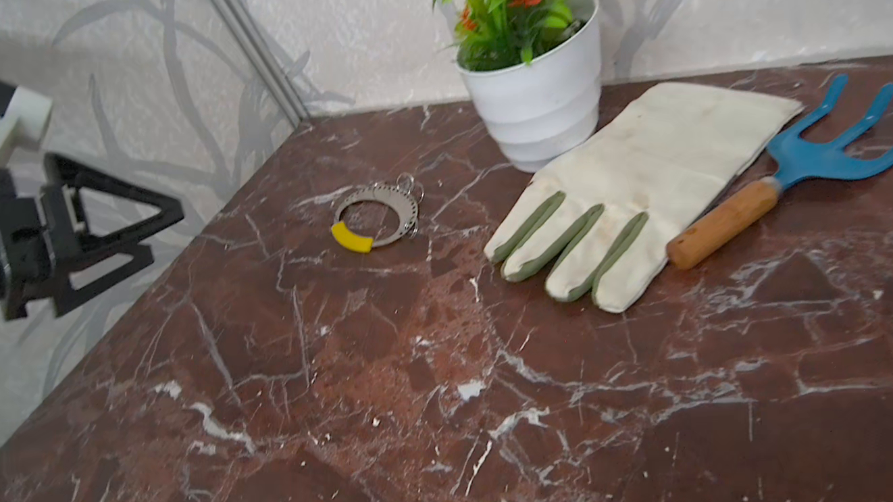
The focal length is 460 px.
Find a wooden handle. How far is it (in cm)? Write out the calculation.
Position in the image: (734, 215)
Edge pixels: (671, 260), (777, 183)
Apparent span = √((777 - 671)² + (260 - 183)²) = 131 px
Physical span ≈ 9.0 cm
Depth = focal length × physical span / apparent span = 460 × 9.0 / 131 = 31.6 cm
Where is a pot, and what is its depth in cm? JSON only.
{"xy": [536, 102], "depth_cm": 39.1}
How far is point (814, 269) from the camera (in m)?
0.29
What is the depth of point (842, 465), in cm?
22.6
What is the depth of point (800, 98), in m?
0.38
